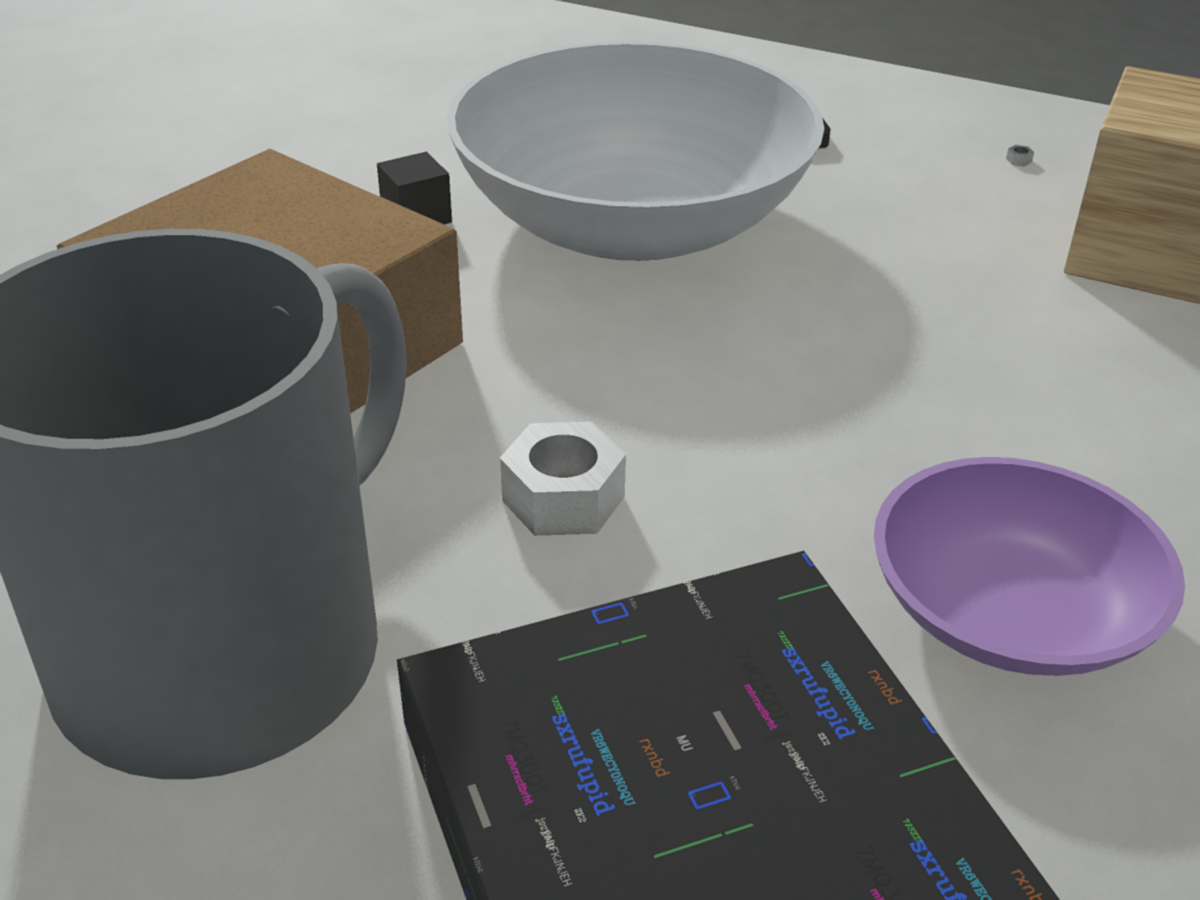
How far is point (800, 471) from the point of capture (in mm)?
427

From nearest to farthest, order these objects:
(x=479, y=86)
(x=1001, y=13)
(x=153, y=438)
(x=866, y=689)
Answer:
(x=153, y=438) < (x=866, y=689) < (x=479, y=86) < (x=1001, y=13)

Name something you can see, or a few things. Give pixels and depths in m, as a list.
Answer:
- block [417, 185]: 0.528 m
- bowl [634, 145]: 0.579 m

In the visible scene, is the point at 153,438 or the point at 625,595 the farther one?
the point at 625,595

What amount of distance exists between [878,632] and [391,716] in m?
0.13

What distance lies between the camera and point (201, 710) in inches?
12.56

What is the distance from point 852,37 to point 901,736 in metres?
2.72

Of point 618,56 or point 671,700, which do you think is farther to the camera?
point 618,56

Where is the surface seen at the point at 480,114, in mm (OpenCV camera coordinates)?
(-47, -133, 546)

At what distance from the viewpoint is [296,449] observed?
0.969 ft

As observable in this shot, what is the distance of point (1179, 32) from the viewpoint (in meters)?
2.88

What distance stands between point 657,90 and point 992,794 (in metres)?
0.35

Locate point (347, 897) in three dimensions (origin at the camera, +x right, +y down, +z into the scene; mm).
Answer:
(-56, 100, 309)

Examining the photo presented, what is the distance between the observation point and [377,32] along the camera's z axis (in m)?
0.69

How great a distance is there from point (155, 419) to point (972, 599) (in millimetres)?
226

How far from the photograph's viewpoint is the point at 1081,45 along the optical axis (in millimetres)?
2819

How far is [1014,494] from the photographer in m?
0.40

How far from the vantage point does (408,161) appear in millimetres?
539
